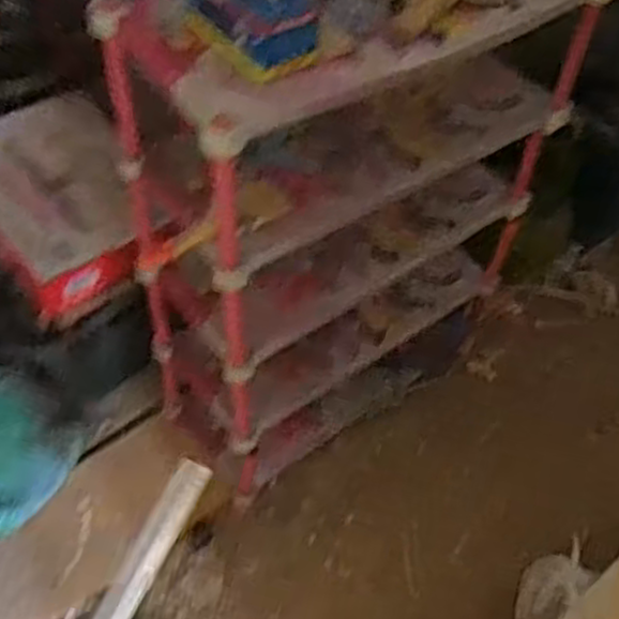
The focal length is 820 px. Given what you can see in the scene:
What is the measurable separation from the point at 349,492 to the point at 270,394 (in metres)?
0.327

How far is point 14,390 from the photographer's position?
167.6 centimetres

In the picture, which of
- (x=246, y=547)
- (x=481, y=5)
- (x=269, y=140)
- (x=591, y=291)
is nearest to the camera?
(x=481, y=5)

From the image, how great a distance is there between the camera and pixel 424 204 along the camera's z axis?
1374 mm

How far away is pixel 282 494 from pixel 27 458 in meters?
0.484

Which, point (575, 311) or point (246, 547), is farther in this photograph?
point (575, 311)

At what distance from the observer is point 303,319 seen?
1.273 m

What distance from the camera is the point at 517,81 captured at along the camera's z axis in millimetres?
1232

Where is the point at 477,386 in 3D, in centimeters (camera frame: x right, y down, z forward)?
(37.5, 17.3, 180.1)

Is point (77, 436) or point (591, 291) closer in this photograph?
point (77, 436)

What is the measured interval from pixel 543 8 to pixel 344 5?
0.277m

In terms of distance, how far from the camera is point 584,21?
1.191 m

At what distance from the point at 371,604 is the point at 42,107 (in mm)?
1131

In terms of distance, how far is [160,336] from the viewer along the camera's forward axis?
1451 mm

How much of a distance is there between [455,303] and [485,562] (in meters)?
0.504

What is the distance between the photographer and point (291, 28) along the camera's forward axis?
91.9 centimetres

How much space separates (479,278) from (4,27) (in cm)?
99.8

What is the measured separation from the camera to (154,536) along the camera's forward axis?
638 millimetres

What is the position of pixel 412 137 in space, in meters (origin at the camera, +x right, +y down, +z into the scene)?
(0.155, -0.250, 1.226)

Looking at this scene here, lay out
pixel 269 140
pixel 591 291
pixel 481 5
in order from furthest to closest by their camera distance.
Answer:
pixel 591 291 > pixel 269 140 > pixel 481 5

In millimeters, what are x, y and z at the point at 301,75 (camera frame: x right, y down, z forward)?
(-6, -257, 943)

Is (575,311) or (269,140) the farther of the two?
(575,311)

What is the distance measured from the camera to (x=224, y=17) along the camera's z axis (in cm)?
92.9
